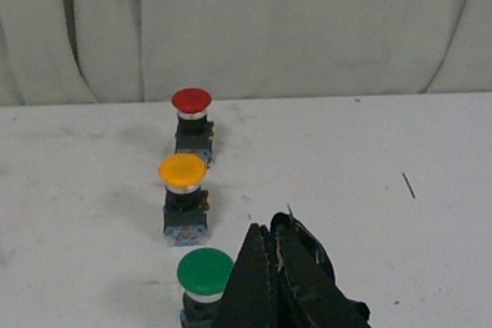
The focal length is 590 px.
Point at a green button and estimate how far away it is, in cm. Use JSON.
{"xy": [204, 269], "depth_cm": 38.4}
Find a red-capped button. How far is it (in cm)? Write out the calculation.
Location: (191, 102)
Opposite edges: (172, 101), (210, 101)
Apparent size = 210 - 172 = 38 px
True size ≈ 3.7 cm
Distance = focal length × true size / apparent size = 590 × 3.7 / 38 = 57.4 cm
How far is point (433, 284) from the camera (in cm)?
46.2
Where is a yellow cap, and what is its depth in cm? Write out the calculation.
Location: (182, 170)
Opposite edges: (160, 173), (206, 173)
Apparent size = 206 - 160 = 46 px
True size ≈ 3.7 cm
Distance = focal length × true size / apparent size = 590 × 3.7 / 46 = 47.5 cm
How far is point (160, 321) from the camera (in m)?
0.44
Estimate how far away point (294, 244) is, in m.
0.09
